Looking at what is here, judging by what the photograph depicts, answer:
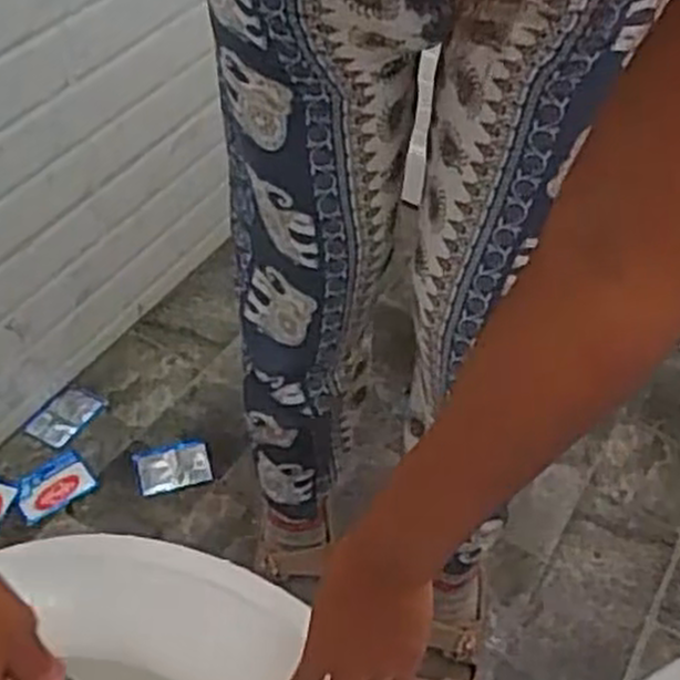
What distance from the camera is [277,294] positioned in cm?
69.5

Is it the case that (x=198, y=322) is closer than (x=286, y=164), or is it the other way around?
(x=286, y=164)

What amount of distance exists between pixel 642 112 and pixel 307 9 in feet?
0.931

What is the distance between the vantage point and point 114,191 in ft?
3.576

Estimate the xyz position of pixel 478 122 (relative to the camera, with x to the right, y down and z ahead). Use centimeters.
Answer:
(8.8, -13.8, 54.5)

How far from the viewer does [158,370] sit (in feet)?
3.986

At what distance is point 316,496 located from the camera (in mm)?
914

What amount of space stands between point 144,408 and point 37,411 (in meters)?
0.133

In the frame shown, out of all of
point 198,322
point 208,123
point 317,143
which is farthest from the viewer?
point 198,322

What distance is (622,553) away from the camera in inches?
41.89

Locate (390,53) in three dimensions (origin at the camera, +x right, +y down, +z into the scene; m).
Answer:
(0.032, -0.182, 0.549)

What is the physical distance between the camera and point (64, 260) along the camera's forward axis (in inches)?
42.28

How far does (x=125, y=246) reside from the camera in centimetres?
115.5

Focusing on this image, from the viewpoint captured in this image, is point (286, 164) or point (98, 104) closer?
point (286, 164)

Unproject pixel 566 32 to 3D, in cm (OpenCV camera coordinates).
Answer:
(13.0, -17.7, 49.0)

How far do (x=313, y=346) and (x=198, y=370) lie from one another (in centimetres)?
55.2

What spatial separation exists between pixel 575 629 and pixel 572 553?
0.093m

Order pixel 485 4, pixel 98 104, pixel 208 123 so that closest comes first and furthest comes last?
1. pixel 485 4
2. pixel 98 104
3. pixel 208 123

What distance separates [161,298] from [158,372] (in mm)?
134

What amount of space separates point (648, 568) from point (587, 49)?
2.470 feet

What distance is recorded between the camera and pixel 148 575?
2.088 feet

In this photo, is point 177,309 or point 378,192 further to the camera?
point 177,309

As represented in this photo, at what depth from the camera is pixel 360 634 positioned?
18.70 inches
